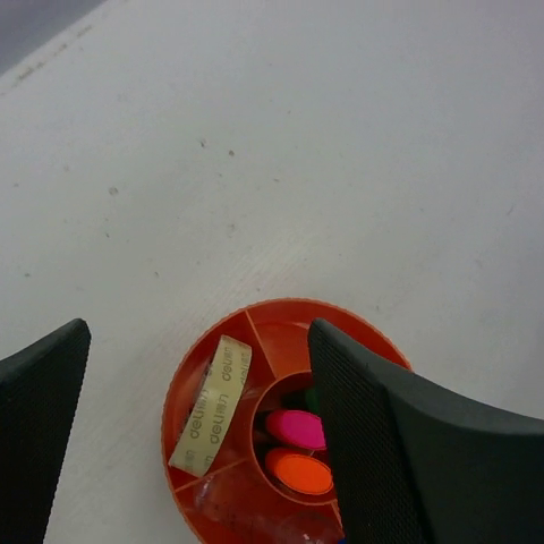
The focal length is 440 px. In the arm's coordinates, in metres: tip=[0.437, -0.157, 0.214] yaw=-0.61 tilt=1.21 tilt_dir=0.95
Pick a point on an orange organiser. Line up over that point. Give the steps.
Orange organiser: pixel (231, 501)
Going straight down, the gripper lands at: (194, 386)
Offset right in the image ≈ 0.021 m
Offset up in the image ≈ -0.060 m
Image right, in the arm's axes = (cos(yaw), sin(yaw)) = (cos(-0.61), sin(-0.61)) = (0.820, -0.573)
Image up, in the arm's axes = (-sin(yaw), cos(yaw)) = (0.573, 0.820)
Move = offset right * image right + offset up * image up = 0.021 * (0.820, -0.573) + (-0.060) * (0.573, 0.820) = (-0.017, -0.061) m
New position = tip + move = (0.437, -0.157) + (-0.017, -0.061) = (0.420, -0.218) m
Length of the move = sqrt((-0.017)^2 + (-0.061)^2) = 0.063 m
Lined up to begin with (within 0.02 m)? 0.063 >= 0.02, so no
